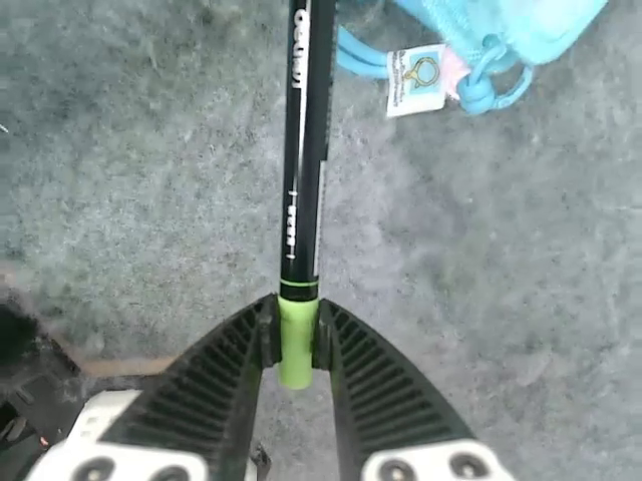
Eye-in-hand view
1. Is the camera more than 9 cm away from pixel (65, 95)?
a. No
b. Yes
b
